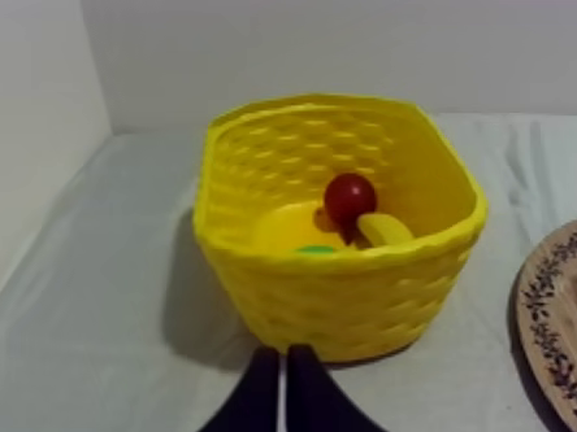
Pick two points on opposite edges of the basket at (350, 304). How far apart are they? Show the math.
True span: about 18.5 cm
Edges: (195, 203), (469, 249)
Span in the image = sqrt((469 - 195)^2 + (249 - 203)^2) = 278 px
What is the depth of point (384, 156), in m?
0.464
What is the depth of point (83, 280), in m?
0.474
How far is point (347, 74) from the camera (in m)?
0.662
